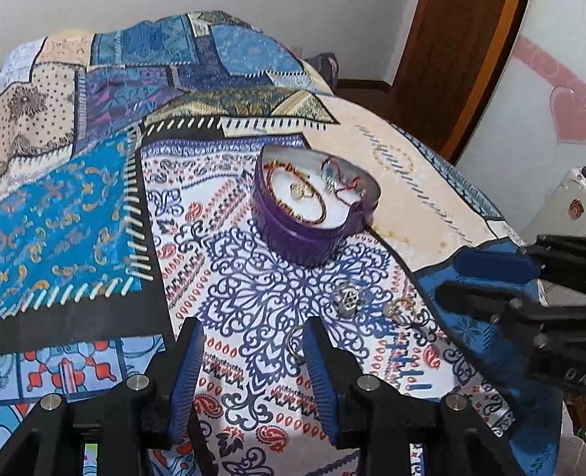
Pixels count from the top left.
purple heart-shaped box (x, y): (314, 208)
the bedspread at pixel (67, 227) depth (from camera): 0.185 m.
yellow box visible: No.
